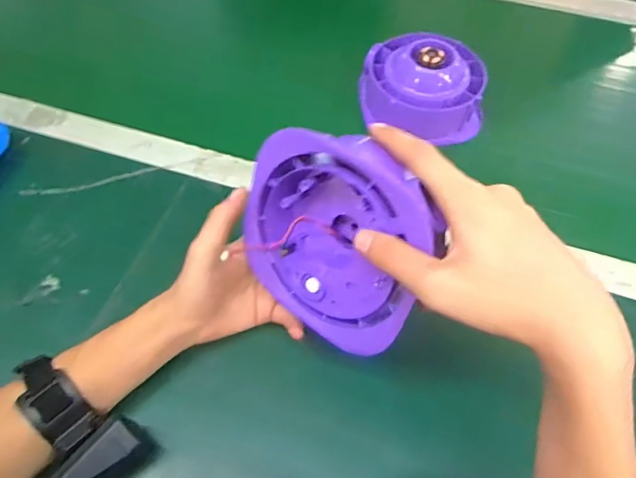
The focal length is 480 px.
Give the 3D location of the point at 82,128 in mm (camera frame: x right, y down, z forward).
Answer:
(-273, -128, 542)

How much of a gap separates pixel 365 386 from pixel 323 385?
0.111 feet

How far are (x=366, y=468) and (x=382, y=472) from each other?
1.3 centimetres

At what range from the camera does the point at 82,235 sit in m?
0.468

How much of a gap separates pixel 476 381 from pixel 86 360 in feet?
0.963

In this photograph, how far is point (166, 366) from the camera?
0.391 metres

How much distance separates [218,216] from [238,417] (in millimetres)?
159

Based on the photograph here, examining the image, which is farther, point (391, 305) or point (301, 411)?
point (301, 411)

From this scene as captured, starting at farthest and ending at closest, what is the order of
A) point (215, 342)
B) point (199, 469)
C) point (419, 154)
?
point (215, 342), point (199, 469), point (419, 154)

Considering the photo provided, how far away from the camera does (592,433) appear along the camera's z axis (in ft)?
0.751

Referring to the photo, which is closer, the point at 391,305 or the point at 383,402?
the point at 391,305

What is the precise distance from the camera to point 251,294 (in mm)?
401

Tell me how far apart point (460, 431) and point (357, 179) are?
21.3 centimetres

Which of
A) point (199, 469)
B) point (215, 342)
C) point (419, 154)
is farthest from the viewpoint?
point (215, 342)

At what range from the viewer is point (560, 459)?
24.5 cm

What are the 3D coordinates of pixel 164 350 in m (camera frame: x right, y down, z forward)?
(-0.121, 0.088, 0.373)

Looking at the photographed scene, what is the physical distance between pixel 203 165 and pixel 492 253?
0.352 meters

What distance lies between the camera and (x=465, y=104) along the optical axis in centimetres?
53.2

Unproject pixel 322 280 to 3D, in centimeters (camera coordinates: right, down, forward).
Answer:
(0.3, 3.0, 34.4)

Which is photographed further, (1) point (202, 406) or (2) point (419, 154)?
(1) point (202, 406)

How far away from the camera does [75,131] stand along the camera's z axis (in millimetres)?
535

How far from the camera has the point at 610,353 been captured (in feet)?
0.746

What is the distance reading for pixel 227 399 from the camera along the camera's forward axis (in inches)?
14.99
